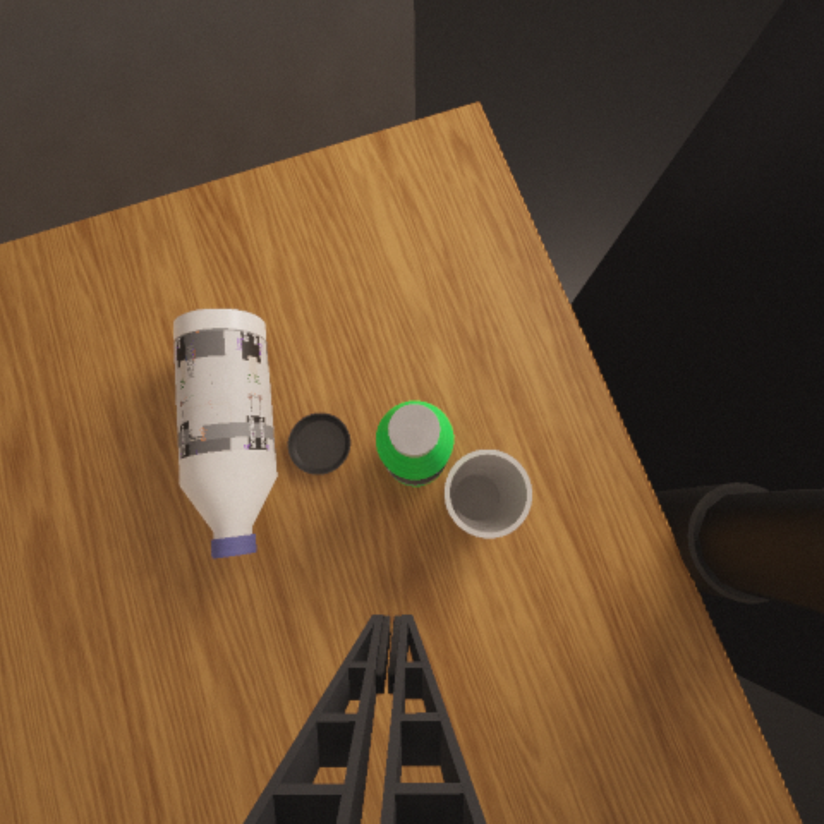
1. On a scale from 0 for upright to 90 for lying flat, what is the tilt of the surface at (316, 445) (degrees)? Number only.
90
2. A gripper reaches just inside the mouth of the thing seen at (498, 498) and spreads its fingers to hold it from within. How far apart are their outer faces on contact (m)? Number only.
0.051
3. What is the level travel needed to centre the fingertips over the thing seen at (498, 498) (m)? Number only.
0.067
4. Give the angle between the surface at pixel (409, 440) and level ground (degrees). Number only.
1
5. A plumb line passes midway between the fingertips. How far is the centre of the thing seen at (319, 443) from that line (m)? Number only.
0.112
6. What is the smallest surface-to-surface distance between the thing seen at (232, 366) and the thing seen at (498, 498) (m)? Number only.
0.126
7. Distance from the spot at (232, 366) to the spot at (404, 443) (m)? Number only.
0.152
